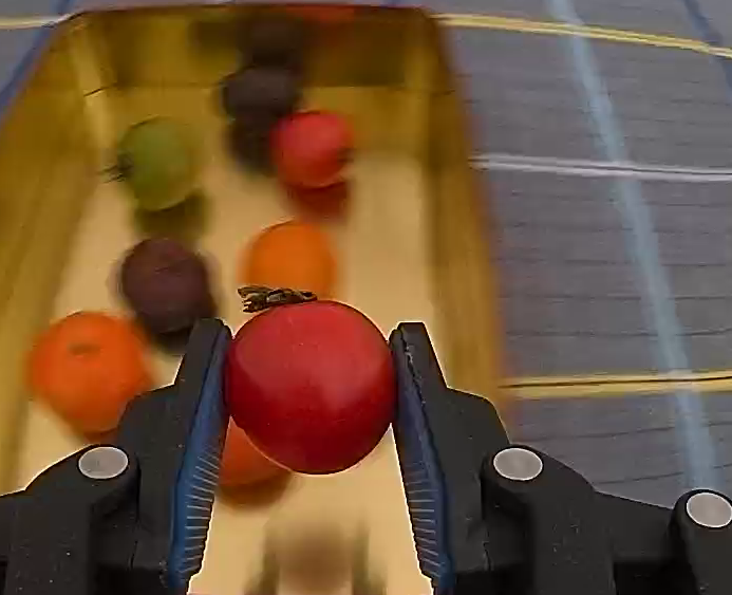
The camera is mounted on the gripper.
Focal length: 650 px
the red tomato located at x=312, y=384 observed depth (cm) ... 10.6
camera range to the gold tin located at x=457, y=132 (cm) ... 23.4
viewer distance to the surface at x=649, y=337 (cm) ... 23.2
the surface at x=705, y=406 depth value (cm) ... 21.6
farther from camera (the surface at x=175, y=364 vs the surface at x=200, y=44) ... surface at x=200, y=44
